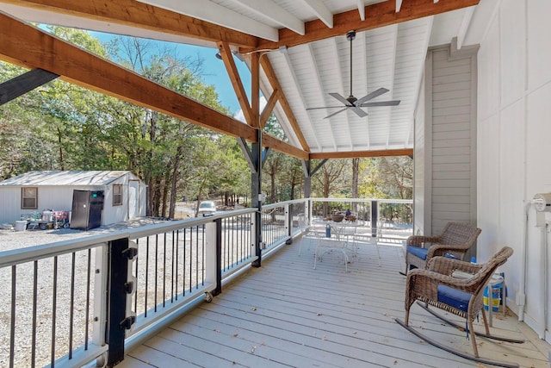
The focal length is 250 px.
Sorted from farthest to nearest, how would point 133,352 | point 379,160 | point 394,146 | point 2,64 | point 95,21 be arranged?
1. point 379,160
2. point 2,64
3. point 394,146
4. point 95,21
5. point 133,352

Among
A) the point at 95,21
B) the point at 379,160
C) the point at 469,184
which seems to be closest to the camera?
the point at 95,21

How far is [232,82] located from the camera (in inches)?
165

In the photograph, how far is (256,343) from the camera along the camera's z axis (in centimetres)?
222

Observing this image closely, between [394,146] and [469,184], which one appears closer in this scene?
[469,184]

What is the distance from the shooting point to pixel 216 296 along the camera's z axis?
10.4 ft

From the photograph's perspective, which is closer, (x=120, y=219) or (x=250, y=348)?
(x=250, y=348)

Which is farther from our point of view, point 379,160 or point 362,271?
point 379,160

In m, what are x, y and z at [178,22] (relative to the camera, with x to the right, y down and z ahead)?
(-1.18, -1.96, 2.99)

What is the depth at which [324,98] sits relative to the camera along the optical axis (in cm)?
611

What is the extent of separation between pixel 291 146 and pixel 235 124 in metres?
3.05

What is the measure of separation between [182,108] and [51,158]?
14.6 metres

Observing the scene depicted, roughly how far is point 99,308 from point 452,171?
16.0 feet

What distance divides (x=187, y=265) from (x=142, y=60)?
11.7 meters

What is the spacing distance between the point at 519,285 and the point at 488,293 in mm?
329

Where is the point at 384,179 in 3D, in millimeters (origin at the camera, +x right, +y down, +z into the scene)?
(7482, -296, 16891)

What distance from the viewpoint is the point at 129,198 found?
1297 centimetres

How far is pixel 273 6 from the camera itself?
331 centimetres

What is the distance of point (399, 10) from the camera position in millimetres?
3363

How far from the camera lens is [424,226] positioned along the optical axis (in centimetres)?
428

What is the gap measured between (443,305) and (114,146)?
15.1 m

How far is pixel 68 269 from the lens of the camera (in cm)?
573

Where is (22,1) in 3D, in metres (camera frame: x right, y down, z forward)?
(-1.89, -1.37, 1.84)
